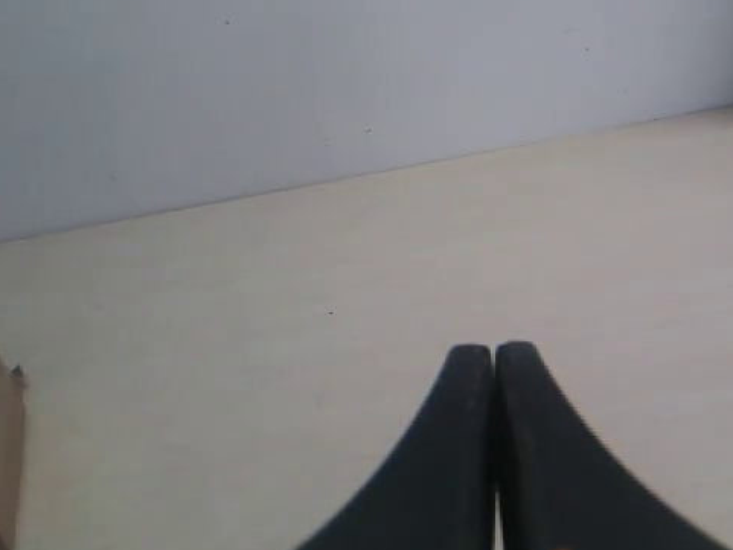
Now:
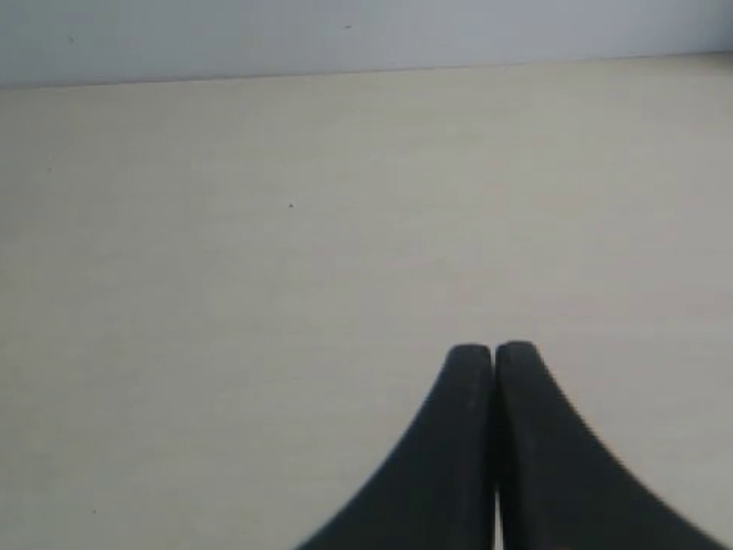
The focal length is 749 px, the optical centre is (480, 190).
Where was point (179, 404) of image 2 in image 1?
[240, 527]
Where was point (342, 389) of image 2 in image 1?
hidden
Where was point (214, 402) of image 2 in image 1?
[274, 521]
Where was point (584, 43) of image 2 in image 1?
[597, 114]
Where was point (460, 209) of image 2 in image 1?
[496, 294]
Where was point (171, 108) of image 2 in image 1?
[210, 230]
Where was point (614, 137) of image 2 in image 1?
[639, 203]
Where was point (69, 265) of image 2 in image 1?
[126, 398]
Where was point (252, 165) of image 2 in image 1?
[291, 275]
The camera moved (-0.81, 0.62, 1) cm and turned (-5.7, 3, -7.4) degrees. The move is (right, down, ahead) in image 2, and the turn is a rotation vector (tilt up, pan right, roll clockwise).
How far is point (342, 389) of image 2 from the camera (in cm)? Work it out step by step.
Match in image 1: hidden, so can't triangulate
Depth by eye: about 35.3 cm
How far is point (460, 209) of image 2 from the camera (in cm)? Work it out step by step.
Match in image 1: (496, 294)
Lens distortion: small
Without the rotation = (496, 294) rotated by (5.7, -3, 7.4) degrees = (448, 218)
Parallax in x = 448 - 460 = -12 px
Pixels from centre = 448 - 480 = -32 px
Depth = (focal length * move right - pixels from centre * move ahead) / parallax = (749 * (-0.81) - (-32) * 1) / (-12) = (-606.69 - (-32)) / (-12) = -574.69 / (-12) = 47.9 cm
